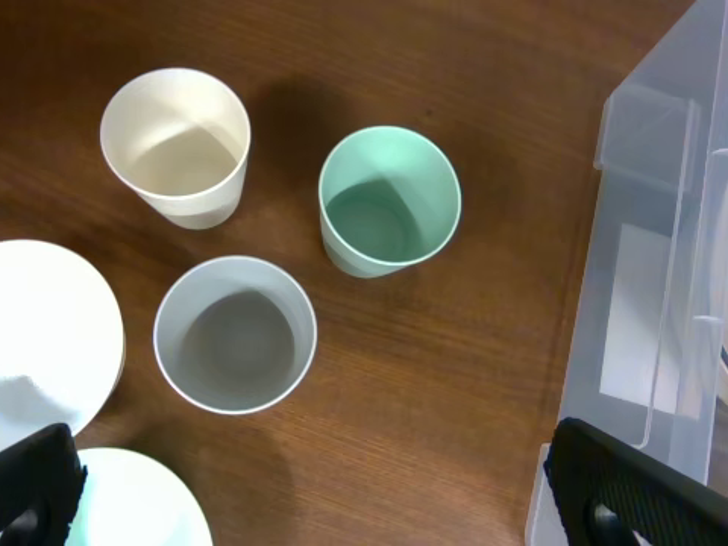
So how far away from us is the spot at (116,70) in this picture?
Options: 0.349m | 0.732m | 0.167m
0.349m

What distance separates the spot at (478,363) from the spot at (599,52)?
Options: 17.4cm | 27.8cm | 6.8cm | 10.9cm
27.8cm

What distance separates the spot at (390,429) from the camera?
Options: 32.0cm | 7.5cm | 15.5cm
32.0cm

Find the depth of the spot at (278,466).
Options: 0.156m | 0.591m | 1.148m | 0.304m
0.304m

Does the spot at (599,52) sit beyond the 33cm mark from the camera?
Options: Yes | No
Yes

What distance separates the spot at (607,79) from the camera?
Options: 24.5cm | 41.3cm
41.3cm

